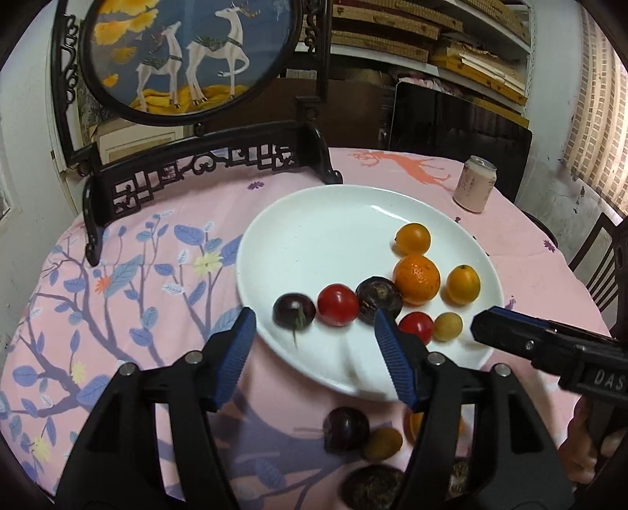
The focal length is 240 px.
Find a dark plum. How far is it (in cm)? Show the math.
Position in the image: (293, 310)
Edges: (273, 305), (313, 318)
Size in pixels = √((313 - 273)² + (318 - 305)²) = 42 px
Physical size ≈ 3.0 cm
Depth = focal length × physical size / size in pixels = 240 × 3.0 / 42 = 17.1 cm
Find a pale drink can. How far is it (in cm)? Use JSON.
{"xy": [475, 184], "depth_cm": 33.0}
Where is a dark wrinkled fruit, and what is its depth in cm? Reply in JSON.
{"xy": [378, 301], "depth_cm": 17.7}
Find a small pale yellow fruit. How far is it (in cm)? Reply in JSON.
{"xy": [447, 326], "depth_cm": 16.3}
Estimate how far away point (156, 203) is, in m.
0.304
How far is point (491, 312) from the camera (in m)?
0.107
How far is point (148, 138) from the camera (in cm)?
83.0
